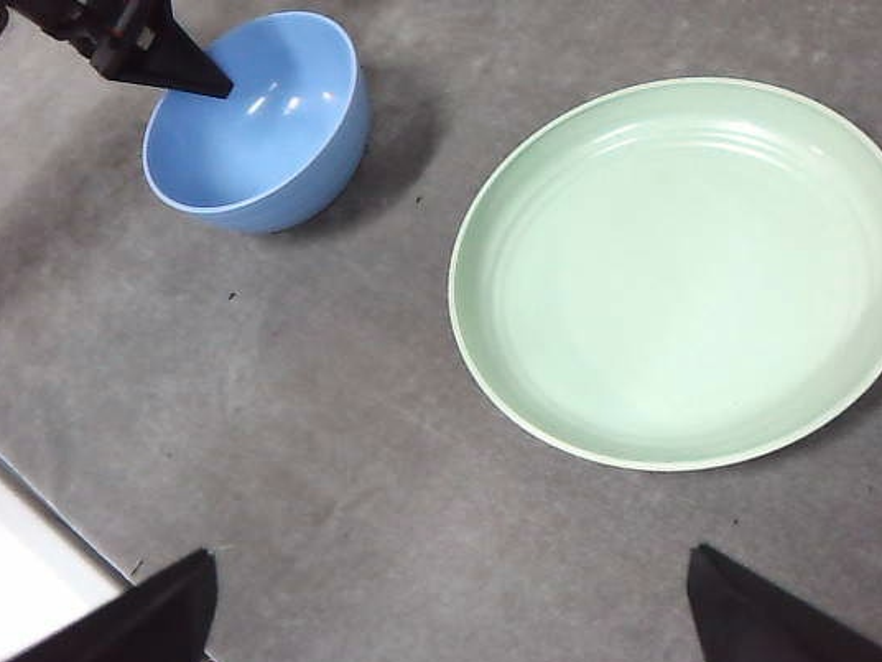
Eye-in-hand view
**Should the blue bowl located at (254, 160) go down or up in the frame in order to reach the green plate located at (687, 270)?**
down

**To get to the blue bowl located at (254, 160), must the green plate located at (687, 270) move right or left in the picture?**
left

